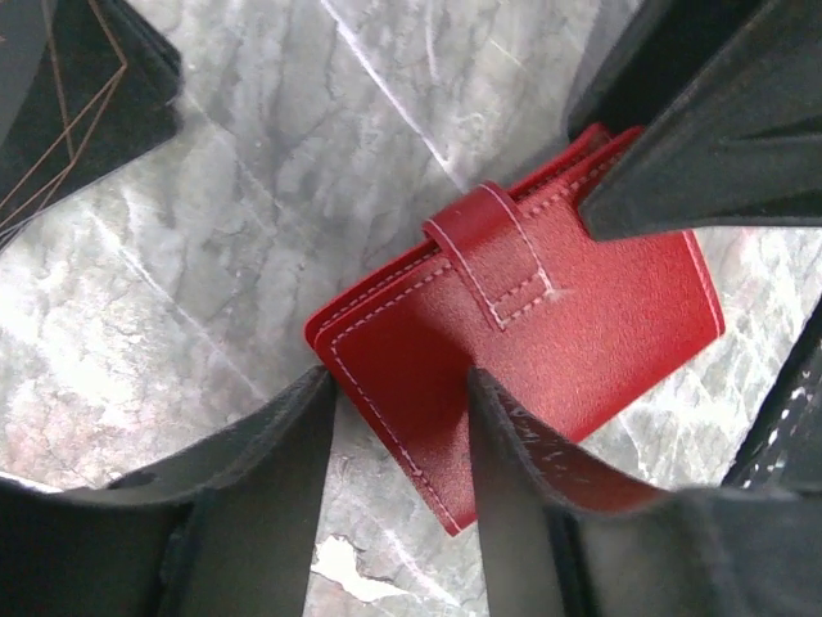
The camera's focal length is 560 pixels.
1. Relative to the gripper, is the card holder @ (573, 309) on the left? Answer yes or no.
no
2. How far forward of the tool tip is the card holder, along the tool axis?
1.4 cm
